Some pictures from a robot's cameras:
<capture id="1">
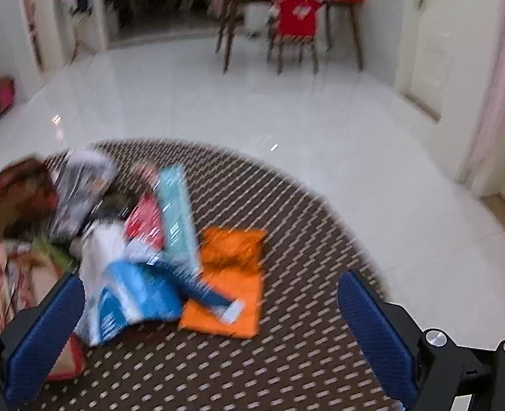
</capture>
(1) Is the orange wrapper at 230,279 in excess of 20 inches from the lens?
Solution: No.
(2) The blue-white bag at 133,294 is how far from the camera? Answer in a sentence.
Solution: The blue-white bag at 133,294 sits 9.0 inches from the camera.
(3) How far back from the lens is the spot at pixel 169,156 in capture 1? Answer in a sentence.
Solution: Along the camera's viewing axis, the spot at pixel 169,156 in capture 1 is 16.4 inches out.
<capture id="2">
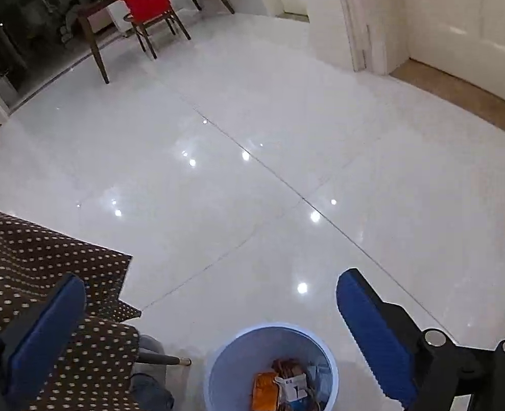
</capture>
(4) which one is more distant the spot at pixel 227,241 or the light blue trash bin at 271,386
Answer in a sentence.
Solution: Checking the spot at pixel 227,241 against the light blue trash bin at 271,386, the farther from the camera turns out to be the spot at pixel 227,241.
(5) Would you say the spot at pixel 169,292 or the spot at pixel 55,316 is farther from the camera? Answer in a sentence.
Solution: Of the spot at pixel 169,292 and the spot at pixel 55,316, the more distant from the viewpoint is the spot at pixel 169,292.
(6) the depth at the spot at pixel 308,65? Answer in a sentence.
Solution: The range from the camera to the spot at pixel 308,65 is 66.6 inches.
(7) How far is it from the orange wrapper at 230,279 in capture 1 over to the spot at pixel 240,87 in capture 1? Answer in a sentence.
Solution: The direct distance between the orange wrapper at 230,279 in capture 1 and the spot at pixel 240,87 in capture 1 works out to 98.3 inches.
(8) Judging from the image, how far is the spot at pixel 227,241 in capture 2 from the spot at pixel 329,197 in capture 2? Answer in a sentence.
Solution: The spot at pixel 227,241 in capture 2 and the spot at pixel 329,197 in capture 2 are 15.0 inches apart.
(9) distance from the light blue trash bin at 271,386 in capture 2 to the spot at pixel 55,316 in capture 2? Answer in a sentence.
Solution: From the light blue trash bin at 271,386 in capture 2 to the spot at pixel 55,316 in capture 2 it is 28.6 inches.
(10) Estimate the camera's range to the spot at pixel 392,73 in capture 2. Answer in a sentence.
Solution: The spot at pixel 392,73 in capture 2 has a depth from the camera of 56.4 inches.
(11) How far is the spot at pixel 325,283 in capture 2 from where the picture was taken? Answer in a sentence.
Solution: The spot at pixel 325,283 in capture 2 appears at a camera distance of 34.9 inches.
